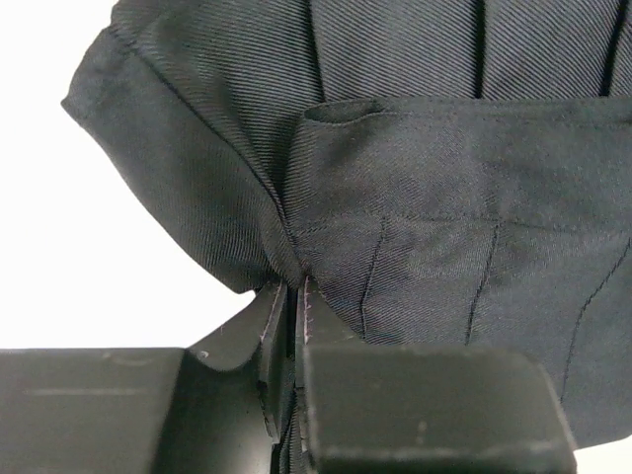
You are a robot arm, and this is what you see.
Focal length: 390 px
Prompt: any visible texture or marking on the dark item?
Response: It has a fine ribbed weave with dark stitched seam lines running across it.

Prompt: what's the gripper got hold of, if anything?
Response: It's pinching a piece of dark fabric between its jaws.

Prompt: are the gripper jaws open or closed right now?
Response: closed, pinching

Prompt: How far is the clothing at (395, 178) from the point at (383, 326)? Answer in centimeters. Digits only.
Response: 6.0

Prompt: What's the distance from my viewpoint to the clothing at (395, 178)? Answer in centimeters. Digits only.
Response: 13.1

